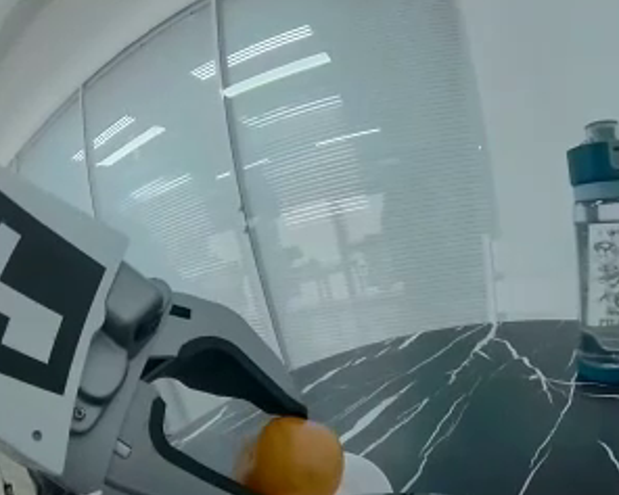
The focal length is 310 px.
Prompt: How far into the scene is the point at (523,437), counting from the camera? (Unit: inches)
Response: 7.1 inches

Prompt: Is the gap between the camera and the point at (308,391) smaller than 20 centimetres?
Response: no

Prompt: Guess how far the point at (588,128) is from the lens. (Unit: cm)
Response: 22.6 centimetres

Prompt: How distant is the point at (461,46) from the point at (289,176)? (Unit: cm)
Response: 91.7 centimetres

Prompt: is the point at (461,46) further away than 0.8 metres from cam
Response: yes

